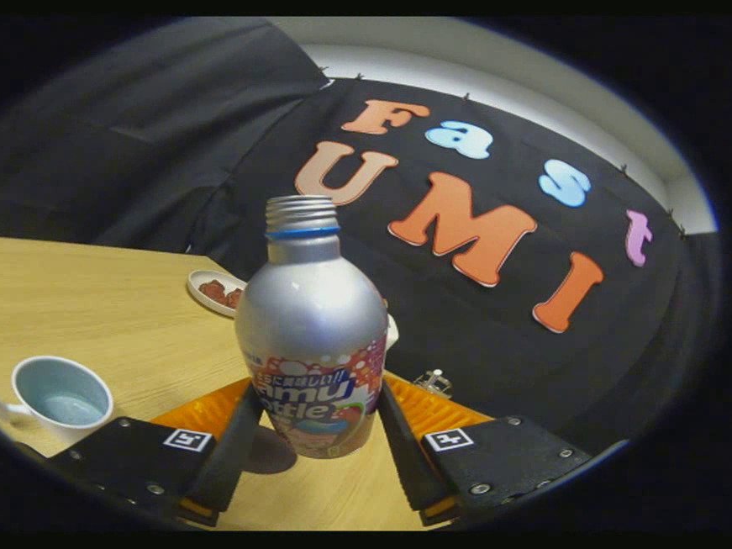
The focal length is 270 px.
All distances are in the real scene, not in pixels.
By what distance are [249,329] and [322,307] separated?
0.03 metres

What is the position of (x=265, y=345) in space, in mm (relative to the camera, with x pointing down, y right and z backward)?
(30, -36, -92)

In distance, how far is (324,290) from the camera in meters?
0.10

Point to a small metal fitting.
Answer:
(434, 383)

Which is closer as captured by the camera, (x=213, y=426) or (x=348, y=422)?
(x=213, y=426)

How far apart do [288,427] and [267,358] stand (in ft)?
0.18

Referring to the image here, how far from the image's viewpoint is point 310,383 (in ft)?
0.32

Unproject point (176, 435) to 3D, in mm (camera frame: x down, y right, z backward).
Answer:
(63, -60, -57)

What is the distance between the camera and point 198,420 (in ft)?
0.26

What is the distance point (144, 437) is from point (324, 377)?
7.5cm

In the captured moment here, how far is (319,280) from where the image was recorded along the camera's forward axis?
0.319 feet

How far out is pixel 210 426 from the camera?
0.08 m

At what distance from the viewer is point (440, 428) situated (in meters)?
0.09

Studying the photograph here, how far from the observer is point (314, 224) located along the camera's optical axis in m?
0.10

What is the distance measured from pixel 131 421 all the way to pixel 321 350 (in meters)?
0.08

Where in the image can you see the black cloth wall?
[172,155]

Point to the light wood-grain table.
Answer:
(103, 307)

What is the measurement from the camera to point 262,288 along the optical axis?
9.6cm

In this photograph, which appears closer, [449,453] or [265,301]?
[449,453]

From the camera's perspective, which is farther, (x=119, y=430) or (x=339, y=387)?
(x=339, y=387)
